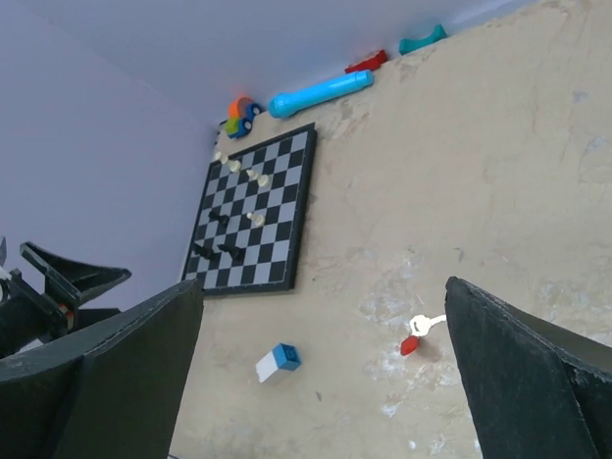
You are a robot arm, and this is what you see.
**Question:** Work out how far the spot at pixel (x=358, y=438) is from the spot at pixel (x=124, y=277). Report lengths in mm. Roughly is fine.
**Answer:** Approximately 362 mm

**Question:** For this image, is the spot at pixel (x=124, y=277) less than 1000 mm away from the camera? Write 1 for yes and 0 for no.
**Answer:** 1

**Question:** how much deeper in the frame is the spot at pixel (x=248, y=178) than the spot at pixel (x=358, y=438)
Report lengths in mm. Roughly is fine.
**Answer:** Approximately 340 mm

**Question:** Can you tell me whether the spot at pixel (x=149, y=28) or the spot at pixel (x=111, y=403) is closer to the camera?
**Answer:** The spot at pixel (x=111, y=403)

**Question:** Is the spot at pixel (x=347, y=84) less than 1500 mm away from where the picture was taken? Write 1 for yes and 0 for no.
**Answer:** 1

**Question:** I need the actual distance from the spot at pixel (x=149, y=28) to the spot at pixel (x=248, y=178), not the on-screen one. Report lengths in mm. Roughly is fine.
**Answer:** Approximately 341 mm

**Question:** What's the distance from my viewpoint to the spot at pixel (x=250, y=299), in mm? Roughly is fine.
**Answer:** Approximately 757 mm

